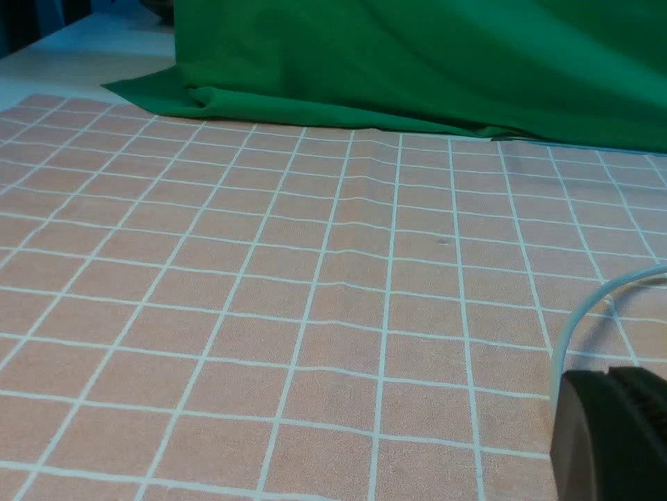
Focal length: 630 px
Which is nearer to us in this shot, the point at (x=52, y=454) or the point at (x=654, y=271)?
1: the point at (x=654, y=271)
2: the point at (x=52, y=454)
2
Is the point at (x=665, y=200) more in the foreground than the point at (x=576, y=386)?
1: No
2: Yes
1
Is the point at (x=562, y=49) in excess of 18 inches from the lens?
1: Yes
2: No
1
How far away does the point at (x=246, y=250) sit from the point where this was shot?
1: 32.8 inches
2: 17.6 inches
2
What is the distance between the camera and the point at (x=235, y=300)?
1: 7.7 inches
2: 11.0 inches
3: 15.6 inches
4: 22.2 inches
3
